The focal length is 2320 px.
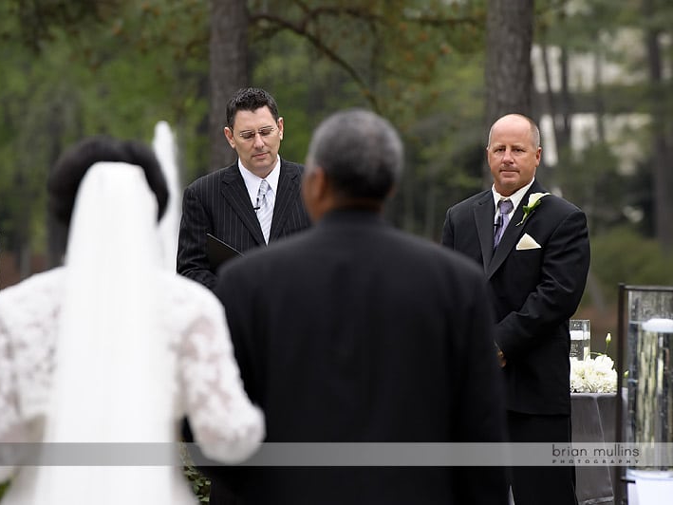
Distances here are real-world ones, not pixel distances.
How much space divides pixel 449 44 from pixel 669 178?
126 ft

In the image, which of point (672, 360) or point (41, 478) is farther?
point (672, 360)

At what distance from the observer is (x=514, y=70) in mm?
22733

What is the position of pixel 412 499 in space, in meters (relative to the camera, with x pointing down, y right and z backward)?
(0.70, 0.22, -6.58)

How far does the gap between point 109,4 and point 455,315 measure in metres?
25.5

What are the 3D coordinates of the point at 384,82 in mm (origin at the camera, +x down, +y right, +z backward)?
(-2486, 706, -33781)

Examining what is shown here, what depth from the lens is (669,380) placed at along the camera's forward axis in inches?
386

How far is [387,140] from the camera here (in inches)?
258

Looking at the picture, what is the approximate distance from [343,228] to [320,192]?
0.53 ft

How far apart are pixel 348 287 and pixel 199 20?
2657cm

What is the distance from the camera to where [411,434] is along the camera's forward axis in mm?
6488

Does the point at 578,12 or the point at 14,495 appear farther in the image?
the point at 578,12

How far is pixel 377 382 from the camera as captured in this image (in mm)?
6406

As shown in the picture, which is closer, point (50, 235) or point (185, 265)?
point (185, 265)

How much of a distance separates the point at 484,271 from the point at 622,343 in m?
0.78

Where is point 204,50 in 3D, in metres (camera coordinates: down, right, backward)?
(-2.86, -1.87, -32.81)

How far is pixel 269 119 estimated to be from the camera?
1142 centimetres

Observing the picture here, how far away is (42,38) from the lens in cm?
3089

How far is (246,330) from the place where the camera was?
661 cm

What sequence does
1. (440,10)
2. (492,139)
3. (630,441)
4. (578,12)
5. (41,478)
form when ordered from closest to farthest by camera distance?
(41,478), (630,441), (492,139), (440,10), (578,12)

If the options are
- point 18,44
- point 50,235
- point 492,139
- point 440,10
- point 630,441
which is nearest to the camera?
point 630,441

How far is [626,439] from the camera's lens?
990cm

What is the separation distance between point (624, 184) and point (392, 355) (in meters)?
73.2
